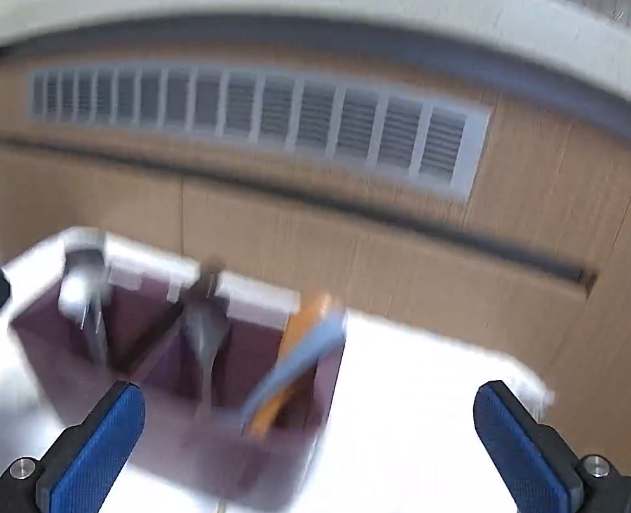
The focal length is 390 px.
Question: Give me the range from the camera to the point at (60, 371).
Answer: 6.7 in

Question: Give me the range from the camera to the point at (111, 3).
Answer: 12.1 in

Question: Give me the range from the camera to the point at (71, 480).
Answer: 2.4 in

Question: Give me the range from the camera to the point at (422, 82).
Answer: 11.4 in

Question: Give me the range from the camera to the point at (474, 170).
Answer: 12.1 in

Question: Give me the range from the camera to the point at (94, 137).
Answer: 16.4 in

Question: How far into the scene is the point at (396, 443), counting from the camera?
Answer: 10.4 in

